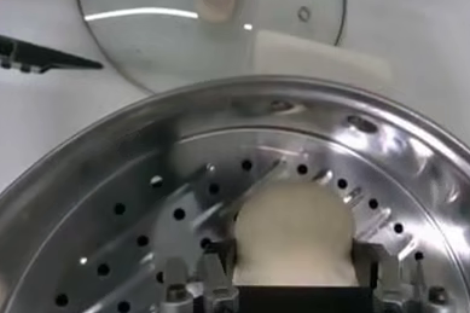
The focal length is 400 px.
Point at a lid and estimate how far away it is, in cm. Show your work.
Position in the image: (169, 48)
Endpoints: (82, 11), (344, 11)
Size in pixels = 344 - 82 = 262 px
Physical size: about 26.8 cm
Distance = focal length * physical size / size in pixels = 400 * 26.8 / 262 = 40.9 cm
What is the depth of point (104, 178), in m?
0.240
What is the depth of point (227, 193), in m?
0.259
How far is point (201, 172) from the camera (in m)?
0.255
